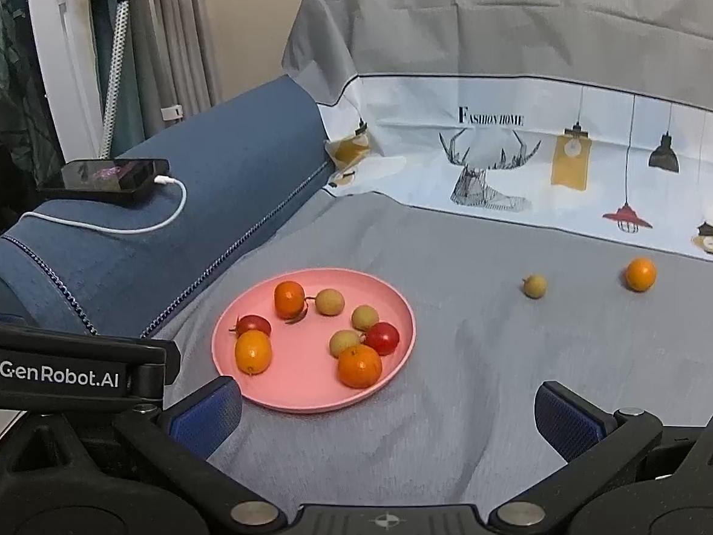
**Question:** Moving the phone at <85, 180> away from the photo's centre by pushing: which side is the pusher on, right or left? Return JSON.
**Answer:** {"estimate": "right"}

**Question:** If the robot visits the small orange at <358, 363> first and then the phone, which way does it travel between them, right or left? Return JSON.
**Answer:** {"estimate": "left"}

